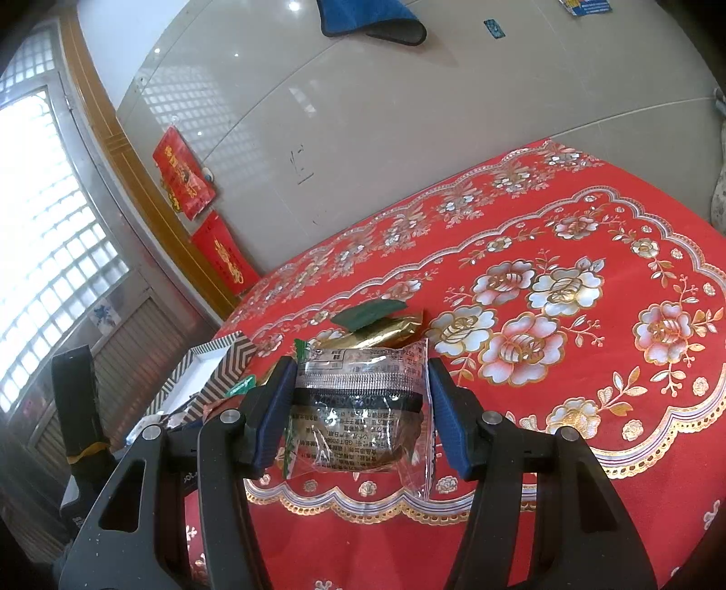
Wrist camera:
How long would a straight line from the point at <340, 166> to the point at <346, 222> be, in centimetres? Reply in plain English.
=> The point at <346, 222> lies at a distance from the point at <340, 166> of about 13.6 centimetres.
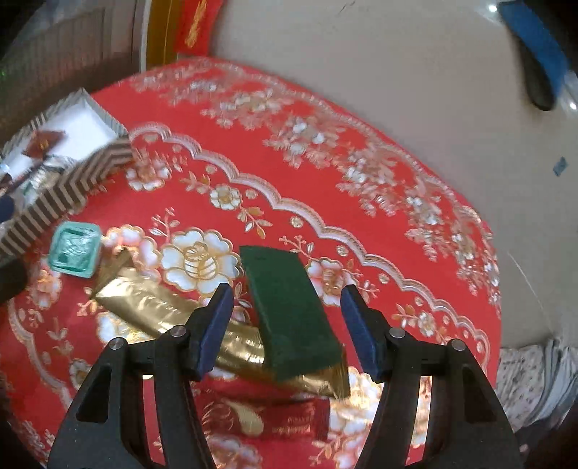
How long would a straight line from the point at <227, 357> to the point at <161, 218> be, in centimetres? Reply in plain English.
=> The point at <161, 218> lies at a distance from the point at <227, 357> of about 12.1 centimetres.
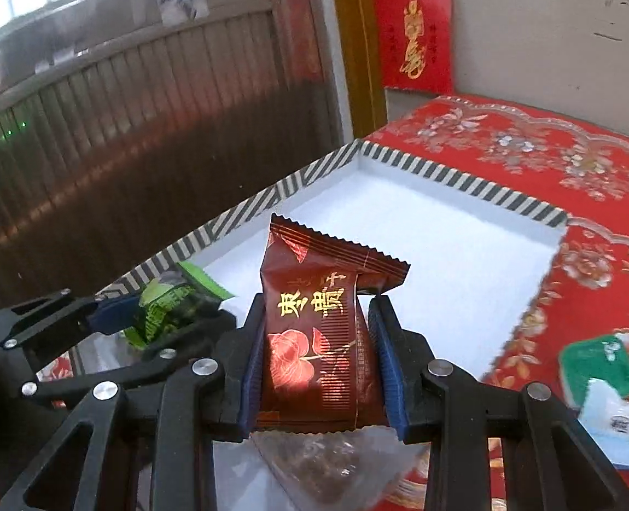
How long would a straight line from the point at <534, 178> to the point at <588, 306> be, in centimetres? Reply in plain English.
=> The point at <588, 306> lies at a distance from the point at <534, 178> of about 17.1 centimetres.
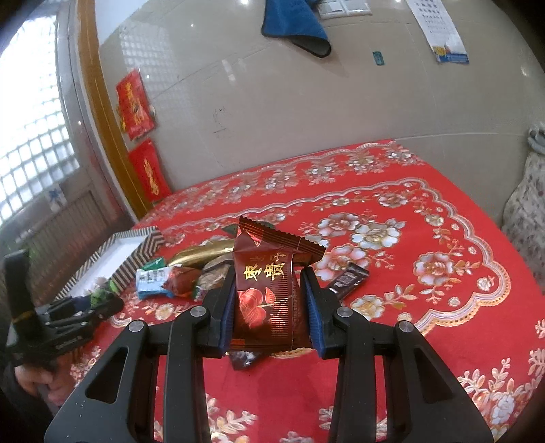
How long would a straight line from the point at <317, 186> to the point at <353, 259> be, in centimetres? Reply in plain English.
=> The point at <353, 259> lies at a distance from the point at <317, 186> of about 21.6 centimetres.
